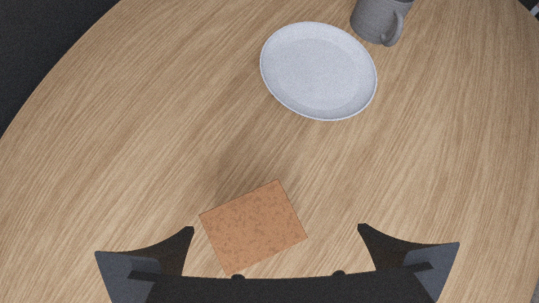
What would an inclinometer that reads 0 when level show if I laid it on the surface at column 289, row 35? 30°
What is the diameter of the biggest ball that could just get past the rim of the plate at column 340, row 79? 15.7 centimetres
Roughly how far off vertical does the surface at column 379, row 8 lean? 0°
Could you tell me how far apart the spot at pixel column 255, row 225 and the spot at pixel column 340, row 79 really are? 23.8 centimetres
